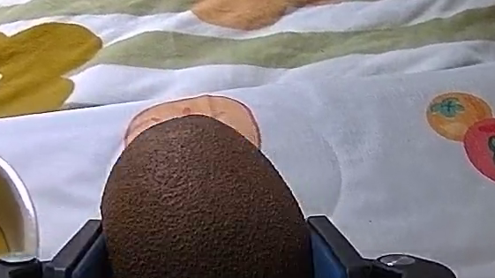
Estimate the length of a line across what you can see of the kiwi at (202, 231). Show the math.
Physical span: about 4.2 cm
Edge pixels: (107, 245), (304, 217)
Apparent span = sqrt((304 - 107)^2 + (245 - 217)^2) = 199 px
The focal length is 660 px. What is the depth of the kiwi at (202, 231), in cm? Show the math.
Distance from the camera = focal length * physical span / apparent span = 660 * 4.2 / 199 = 13.9 cm
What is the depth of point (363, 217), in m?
0.340
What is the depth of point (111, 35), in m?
0.818
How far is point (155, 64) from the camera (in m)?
0.764
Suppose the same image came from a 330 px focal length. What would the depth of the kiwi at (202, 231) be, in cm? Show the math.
Distance from the camera = focal length * physical span / apparent span = 330 * 4.2 / 199 = 7.0 cm
